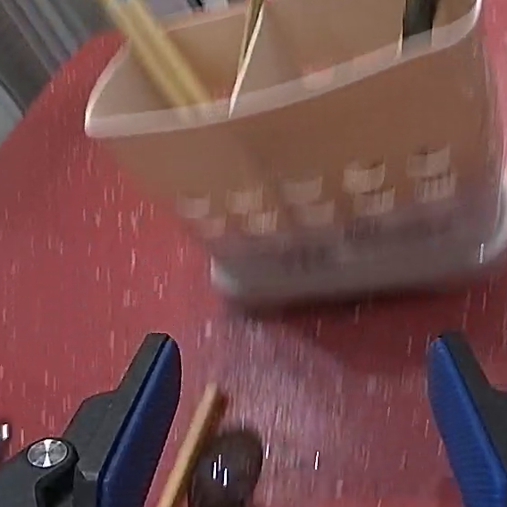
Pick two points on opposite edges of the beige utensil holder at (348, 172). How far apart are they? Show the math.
Actual size ≈ 14.1 cm
Edge pixels: (123, 166), (496, 115)
Size in the image = √((496 − 123)² + (166 − 115)²) = 376 px
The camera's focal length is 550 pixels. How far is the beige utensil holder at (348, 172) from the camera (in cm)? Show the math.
Distance = focal length × actual size / size in the image = 550 × 14.1 / 376 = 20.6 cm
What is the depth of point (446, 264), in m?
0.234
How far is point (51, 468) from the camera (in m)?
0.074
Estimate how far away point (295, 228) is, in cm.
22.7
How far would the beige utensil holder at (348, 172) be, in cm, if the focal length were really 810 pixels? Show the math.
Distance = focal length × actual size / size in the image = 810 × 14.1 / 376 = 30.4 cm
